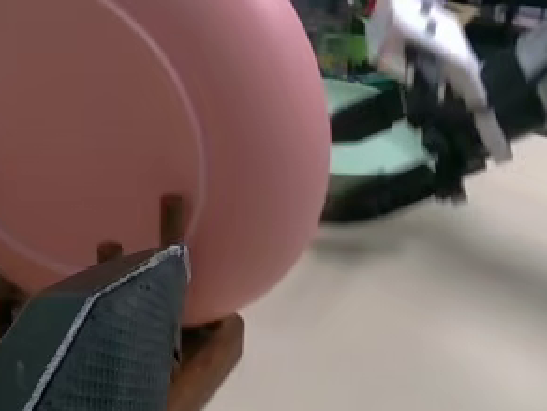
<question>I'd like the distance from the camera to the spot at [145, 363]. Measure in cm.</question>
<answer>It's 8.7 cm away.</answer>
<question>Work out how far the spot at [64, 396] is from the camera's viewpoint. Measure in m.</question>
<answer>I'd estimate 0.069 m.</answer>
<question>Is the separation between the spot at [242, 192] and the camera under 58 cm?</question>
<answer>Yes.</answer>
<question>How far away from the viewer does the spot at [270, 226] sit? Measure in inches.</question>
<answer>It's about 10.5 in away.</answer>
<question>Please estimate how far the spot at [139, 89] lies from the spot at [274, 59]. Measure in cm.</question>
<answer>Roughly 4.8 cm in a straight line.</answer>
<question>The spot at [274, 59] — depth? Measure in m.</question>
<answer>About 0.237 m.</answer>
